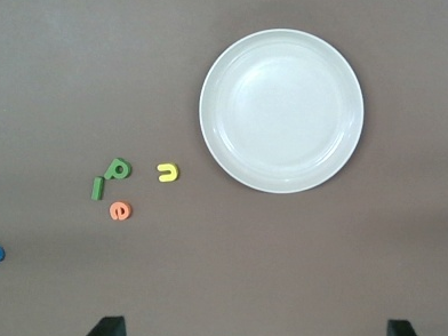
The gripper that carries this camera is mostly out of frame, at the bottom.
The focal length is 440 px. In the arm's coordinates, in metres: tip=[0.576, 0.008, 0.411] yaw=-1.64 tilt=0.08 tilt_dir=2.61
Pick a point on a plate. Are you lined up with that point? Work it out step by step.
Plate: pixel (280, 95)
Where the gripper would land: (289, 155)
Error right in the picture ≈ -0.010 m
Error up in the picture ≈ 0.076 m
Picture right, in the arm's axes = (cos(yaw), sin(yaw)) = (cos(-1.64), sin(-1.64)) = (-0.069, -0.998)
Picture up, in the arm's axes = (-sin(yaw), cos(yaw)) = (0.998, -0.069)
Move = error right · picture right + error up · picture up = -0.010 · (-0.069, -0.998) + 0.076 · (0.998, -0.069) = (0.077, 0.005) m
Target = tip + move = (0.576, 0.008) + (0.077, 0.005) = (0.653, 0.013) m
Distance to move = √(0.077² + 0.005²) = 0.077 m
Lined up (within 0.02 m)? 0.077 ≥ 0.02, so no
